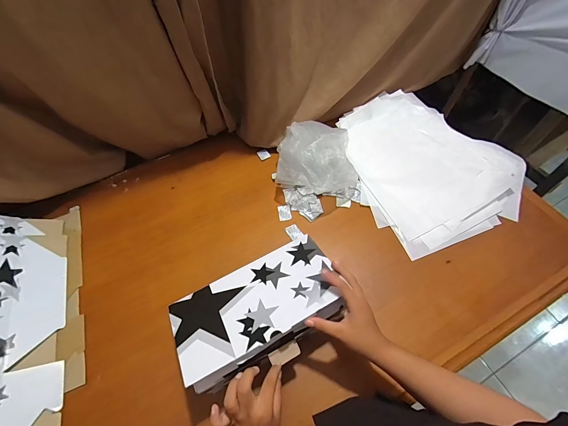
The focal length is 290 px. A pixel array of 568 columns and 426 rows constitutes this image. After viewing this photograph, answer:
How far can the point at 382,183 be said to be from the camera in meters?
0.70

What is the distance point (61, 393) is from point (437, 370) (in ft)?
2.04

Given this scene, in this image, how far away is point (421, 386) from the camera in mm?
374

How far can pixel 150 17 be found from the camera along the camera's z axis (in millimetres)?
509

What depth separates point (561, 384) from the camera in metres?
1.06

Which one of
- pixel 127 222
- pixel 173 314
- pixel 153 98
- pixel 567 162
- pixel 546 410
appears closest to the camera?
pixel 173 314

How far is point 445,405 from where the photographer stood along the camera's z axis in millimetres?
354

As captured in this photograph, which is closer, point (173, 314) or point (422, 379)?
point (422, 379)

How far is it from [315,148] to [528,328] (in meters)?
1.26

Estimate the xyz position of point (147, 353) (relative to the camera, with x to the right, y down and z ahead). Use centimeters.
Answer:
(-25.5, 26.2, 53.7)

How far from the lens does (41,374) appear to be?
51.8cm

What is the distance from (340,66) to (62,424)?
91.0 centimetres

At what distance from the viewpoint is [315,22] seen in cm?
60.2

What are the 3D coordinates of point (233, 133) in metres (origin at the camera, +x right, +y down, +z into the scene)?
(-0.144, -0.226, 0.823)

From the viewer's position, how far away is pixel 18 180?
622mm

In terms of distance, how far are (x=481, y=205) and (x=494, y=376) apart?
0.88 metres

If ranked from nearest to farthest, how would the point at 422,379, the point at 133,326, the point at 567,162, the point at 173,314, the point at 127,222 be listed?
the point at 422,379, the point at 173,314, the point at 133,326, the point at 127,222, the point at 567,162

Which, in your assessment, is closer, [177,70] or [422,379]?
[422,379]

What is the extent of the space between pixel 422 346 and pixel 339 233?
0.899 ft

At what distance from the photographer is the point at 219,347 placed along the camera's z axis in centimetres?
42.5

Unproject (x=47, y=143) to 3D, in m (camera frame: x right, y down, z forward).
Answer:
(-0.512, -0.151, 0.624)

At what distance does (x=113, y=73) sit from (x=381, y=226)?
0.64 meters

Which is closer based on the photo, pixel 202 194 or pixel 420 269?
pixel 420 269
